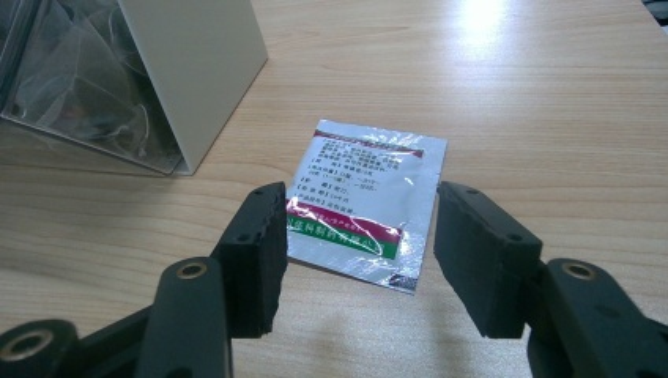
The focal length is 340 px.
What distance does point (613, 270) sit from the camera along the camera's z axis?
126 mm

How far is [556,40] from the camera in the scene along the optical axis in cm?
21.7

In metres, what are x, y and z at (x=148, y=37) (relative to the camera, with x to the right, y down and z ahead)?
(-0.085, -0.070, 0.157)

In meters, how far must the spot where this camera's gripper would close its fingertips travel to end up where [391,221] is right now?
0.04

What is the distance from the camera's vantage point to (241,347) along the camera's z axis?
0.425 feet

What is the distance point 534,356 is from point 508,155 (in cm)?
12.0

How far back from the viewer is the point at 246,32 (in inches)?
9.34

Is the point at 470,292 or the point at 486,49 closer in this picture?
the point at 470,292

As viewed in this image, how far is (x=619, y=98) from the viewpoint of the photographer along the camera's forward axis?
0.581 feet

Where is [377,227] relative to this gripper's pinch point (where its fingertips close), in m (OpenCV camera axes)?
(0.010, 0.010, 0.036)

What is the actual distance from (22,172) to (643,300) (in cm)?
33.5

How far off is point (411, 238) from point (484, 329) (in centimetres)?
6.9

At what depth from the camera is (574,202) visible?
0.478 ft

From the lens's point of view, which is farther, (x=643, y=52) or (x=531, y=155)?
(x=643, y=52)

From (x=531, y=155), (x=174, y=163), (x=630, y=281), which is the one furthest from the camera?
(x=174, y=163)

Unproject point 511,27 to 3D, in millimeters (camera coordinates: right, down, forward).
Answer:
(123, -112, 236)

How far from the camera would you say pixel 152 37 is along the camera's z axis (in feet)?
0.52

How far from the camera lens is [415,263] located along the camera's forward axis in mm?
138

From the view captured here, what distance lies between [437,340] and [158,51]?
0.18m

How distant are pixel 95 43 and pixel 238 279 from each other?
137mm

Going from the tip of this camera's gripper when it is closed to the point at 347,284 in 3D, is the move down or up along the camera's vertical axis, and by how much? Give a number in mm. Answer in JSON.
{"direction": "down", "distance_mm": 32}

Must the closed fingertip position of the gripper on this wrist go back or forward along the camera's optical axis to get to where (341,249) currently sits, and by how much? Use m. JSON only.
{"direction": "forward", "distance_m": 0.033}

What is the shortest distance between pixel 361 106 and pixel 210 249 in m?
0.12

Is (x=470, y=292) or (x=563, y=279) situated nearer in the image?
(x=563, y=279)

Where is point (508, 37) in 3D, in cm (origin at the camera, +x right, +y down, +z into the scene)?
(11.8, -10.2, 22.9)

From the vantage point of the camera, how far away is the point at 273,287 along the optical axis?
3.22 inches

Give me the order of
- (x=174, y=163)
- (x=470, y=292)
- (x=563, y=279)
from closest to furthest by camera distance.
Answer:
(x=563, y=279) → (x=470, y=292) → (x=174, y=163)
